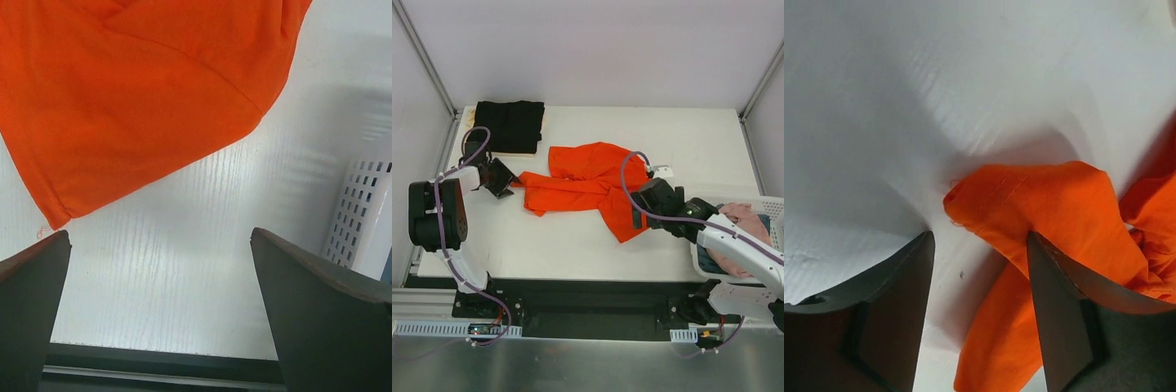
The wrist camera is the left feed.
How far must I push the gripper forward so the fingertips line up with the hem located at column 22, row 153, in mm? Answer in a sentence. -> The gripper's remaining advance to be level with the hem located at column 22, row 153 is 109 millimeters.
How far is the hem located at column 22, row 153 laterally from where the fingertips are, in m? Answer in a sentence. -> With respect to the gripper tips, the lateral displacement of the hem located at column 22, row 153 is 0.111 meters to the left.
